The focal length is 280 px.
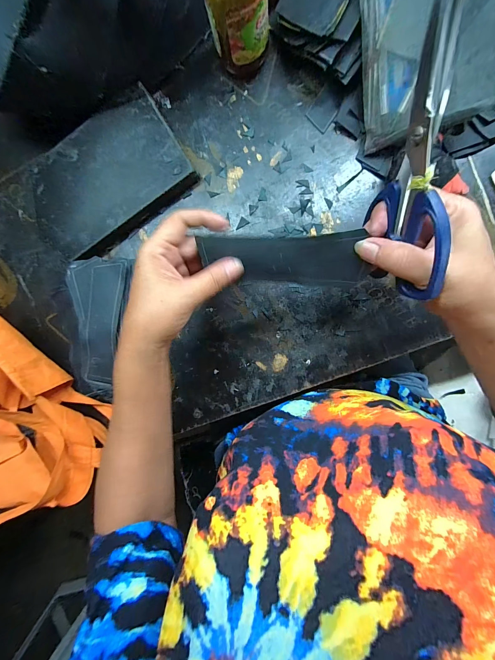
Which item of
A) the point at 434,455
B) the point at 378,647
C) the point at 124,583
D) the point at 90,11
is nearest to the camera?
the point at 378,647

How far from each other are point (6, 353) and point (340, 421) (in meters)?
0.374

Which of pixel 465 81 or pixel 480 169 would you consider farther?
pixel 480 169

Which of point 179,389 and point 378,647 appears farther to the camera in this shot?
point 179,389

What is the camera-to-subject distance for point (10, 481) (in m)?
0.349

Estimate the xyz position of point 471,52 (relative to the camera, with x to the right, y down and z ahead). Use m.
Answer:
(0.199, -0.247, 0.245)

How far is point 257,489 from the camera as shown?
0.753 ft

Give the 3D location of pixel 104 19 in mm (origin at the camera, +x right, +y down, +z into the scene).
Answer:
(-134, -291, 258)

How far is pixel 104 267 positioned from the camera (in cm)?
33.8

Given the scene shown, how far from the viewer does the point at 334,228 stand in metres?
0.332

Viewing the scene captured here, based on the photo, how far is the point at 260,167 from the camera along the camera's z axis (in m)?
0.338

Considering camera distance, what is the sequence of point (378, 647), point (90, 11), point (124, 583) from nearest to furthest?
point (378, 647) → point (124, 583) → point (90, 11)

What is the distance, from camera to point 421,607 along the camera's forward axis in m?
0.145

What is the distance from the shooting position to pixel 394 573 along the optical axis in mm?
159

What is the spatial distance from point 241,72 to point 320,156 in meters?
0.138

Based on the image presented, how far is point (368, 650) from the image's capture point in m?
0.138

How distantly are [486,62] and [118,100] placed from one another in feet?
1.229

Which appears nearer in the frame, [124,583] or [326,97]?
[124,583]

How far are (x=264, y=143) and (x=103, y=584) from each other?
46.6cm

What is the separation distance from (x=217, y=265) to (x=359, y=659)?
25.9 centimetres

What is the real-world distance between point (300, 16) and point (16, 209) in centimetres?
41.4

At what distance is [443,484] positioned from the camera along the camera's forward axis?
182 millimetres

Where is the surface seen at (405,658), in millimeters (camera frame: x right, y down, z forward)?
(75, 156, 131)
